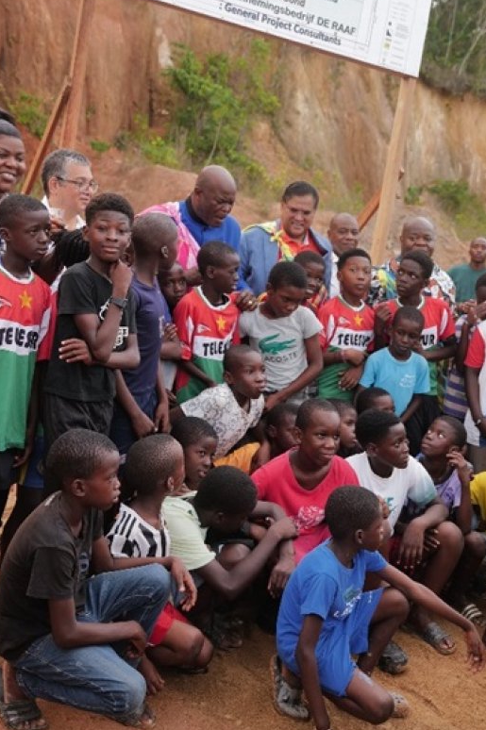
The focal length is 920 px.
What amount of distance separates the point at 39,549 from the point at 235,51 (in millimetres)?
17079

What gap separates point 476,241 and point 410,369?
8.99ft

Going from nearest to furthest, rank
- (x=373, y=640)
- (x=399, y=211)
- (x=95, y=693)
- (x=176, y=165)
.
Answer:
(x=95, y=693)
(x=373, y=640)
(x=176, y=165)
(x=399, y=211)

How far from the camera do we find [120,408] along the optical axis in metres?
4.02

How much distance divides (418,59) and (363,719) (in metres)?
6.42

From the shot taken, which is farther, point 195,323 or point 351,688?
point 195,323

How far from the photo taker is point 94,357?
350 centimetres

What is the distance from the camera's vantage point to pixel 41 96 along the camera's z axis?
15395 millimetres

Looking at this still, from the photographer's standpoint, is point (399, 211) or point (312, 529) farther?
point (399, 211)

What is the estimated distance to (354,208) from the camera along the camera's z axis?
20347mm

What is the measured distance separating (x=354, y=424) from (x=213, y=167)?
5.11ft

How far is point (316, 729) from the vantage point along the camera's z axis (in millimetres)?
3529

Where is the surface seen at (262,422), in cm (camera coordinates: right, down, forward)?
(10, 29, 478)

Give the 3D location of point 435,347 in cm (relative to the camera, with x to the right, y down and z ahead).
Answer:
(115, -11, 552)

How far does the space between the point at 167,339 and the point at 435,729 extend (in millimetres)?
2054

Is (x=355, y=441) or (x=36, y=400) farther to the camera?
(x=355, y=441)

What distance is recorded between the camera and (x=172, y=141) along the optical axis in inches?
681

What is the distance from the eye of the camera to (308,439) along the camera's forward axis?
13.3 ft

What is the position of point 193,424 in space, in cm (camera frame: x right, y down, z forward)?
(-21, 26, 407)

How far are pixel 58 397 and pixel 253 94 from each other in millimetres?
16480

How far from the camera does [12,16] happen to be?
590 inches

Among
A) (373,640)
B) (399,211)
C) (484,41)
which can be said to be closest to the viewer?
(373,640)

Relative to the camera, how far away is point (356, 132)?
21.8 m
